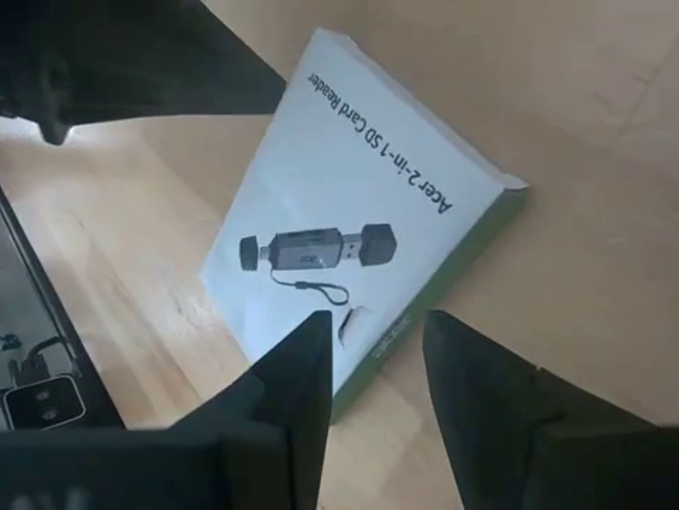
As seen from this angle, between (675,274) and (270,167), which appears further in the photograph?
(270,167)

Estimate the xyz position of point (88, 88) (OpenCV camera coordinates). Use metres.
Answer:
(-0.078, -0.052, 0.143)

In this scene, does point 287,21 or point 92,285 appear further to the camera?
point 92,285

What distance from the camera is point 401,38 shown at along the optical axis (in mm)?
141

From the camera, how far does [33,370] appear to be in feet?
1.13

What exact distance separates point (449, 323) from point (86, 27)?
124 millimetres

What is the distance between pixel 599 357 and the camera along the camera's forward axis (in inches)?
4.25

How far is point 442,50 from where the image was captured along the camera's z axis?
0.431 feet

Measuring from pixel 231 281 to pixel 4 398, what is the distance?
0.23 metres

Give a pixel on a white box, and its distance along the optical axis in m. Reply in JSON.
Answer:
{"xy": [345, 228], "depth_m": 0.144}

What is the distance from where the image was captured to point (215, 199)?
217mm

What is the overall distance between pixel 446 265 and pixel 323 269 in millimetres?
44

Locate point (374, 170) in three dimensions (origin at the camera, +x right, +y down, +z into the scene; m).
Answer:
(0.010, -0.025, 0.134)

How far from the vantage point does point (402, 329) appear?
0.463 feet

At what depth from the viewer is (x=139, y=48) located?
138 mm

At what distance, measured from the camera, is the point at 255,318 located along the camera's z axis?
0.585ft

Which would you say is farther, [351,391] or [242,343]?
[242,343]

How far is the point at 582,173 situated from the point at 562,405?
0.218 ft
